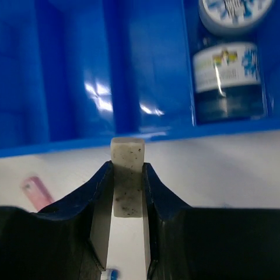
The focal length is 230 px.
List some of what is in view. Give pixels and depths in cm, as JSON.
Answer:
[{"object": "blue tray", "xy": [15, 151], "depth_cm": 24.7}, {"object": "grey eraser", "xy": [128, 153], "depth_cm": 13.5}]

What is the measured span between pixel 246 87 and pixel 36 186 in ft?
0.996

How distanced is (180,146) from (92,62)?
160 millimetres

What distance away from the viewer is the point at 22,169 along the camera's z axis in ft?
1.133

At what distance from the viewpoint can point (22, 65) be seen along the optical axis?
12.95 inches

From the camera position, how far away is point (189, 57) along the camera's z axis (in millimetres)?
222

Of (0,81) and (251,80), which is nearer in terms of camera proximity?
(251,80)

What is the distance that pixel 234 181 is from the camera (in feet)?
0.903

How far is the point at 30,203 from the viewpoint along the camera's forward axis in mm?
346

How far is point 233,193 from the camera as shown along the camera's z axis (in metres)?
0.276

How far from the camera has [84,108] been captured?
12.23 inches

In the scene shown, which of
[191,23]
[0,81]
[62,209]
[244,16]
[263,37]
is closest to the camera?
[62,209]

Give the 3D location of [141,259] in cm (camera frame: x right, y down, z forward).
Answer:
(0.2, 16.1, 30.9)

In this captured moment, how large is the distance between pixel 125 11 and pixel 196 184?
0.237 m

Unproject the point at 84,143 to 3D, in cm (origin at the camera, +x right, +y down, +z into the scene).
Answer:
(-5.5, 0.3, 22.5)

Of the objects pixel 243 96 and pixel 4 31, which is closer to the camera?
pixel 243 96

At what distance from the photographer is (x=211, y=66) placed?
0.693 feet
